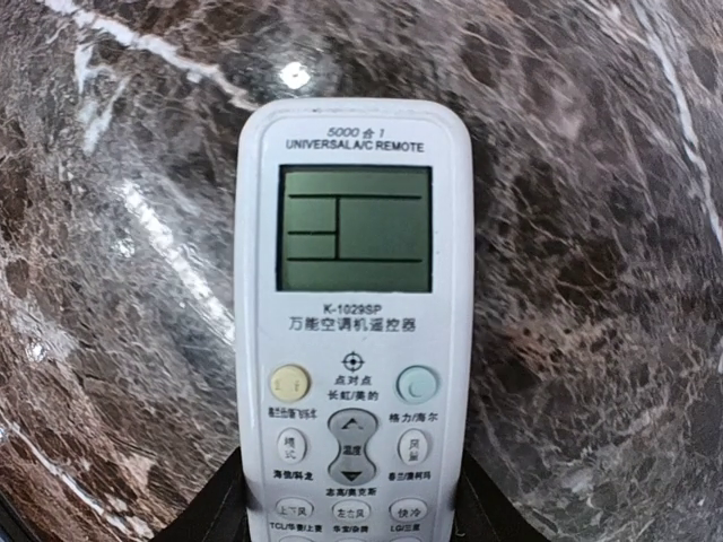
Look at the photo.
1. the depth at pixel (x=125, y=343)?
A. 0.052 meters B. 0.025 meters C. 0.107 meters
C. 0.107 meters
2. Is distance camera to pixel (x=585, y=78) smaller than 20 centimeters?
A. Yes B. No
A. Yes
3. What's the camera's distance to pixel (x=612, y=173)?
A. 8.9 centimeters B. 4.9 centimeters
A. 8.9 centimeters
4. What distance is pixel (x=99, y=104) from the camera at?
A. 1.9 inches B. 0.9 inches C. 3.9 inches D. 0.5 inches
C. 3.9 inches
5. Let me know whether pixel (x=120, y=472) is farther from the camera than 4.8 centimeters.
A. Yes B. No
A. Yes
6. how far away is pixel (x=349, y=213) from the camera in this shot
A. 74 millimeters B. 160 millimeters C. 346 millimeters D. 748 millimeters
A. 74 millimeters
